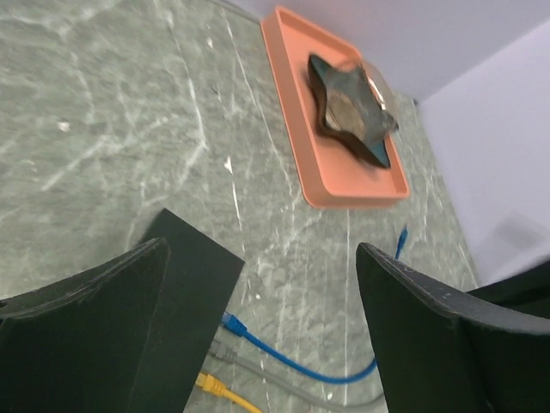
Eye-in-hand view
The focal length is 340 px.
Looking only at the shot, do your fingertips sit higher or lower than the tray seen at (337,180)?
lower

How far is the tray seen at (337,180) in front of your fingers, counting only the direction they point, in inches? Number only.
11.2

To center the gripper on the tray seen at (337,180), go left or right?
right

